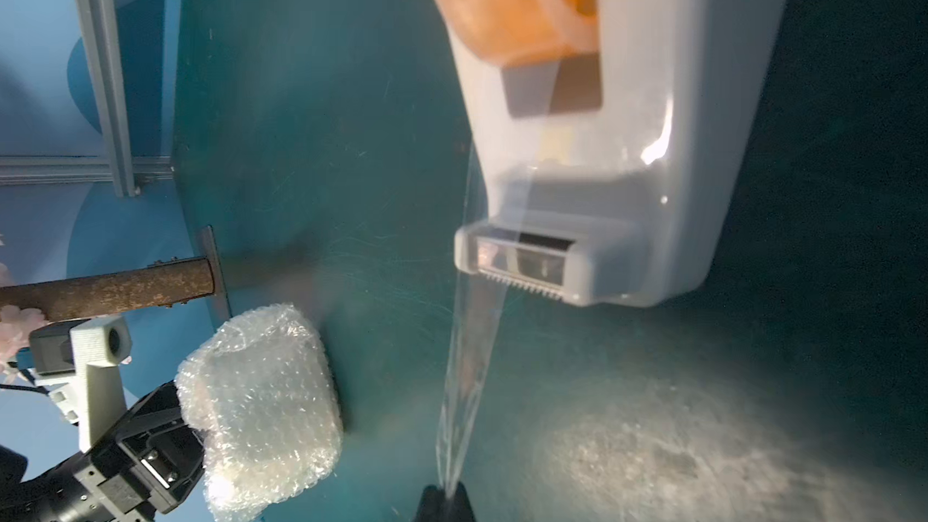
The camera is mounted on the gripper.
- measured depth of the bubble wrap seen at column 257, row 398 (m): 0.249
